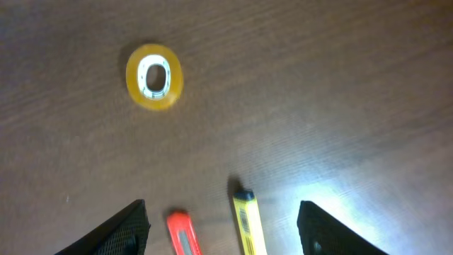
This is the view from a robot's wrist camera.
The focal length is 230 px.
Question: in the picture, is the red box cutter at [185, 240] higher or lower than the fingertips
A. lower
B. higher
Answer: A.

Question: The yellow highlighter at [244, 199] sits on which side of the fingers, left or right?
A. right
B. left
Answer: A.

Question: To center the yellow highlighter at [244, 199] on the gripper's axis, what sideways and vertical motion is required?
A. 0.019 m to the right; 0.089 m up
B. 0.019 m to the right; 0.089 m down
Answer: B.

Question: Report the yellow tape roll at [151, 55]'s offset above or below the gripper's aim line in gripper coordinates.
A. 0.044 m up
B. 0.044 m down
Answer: A.

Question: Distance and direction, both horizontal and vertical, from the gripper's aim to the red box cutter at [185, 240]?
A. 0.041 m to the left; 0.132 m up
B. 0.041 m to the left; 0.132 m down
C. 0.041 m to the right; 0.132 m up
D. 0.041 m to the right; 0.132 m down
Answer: B.

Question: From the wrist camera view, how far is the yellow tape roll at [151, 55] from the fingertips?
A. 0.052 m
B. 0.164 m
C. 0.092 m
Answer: B.

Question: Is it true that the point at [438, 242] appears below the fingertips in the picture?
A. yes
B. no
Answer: A.

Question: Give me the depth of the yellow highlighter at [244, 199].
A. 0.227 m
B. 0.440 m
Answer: A.

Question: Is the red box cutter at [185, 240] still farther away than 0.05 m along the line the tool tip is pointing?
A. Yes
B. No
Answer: A.

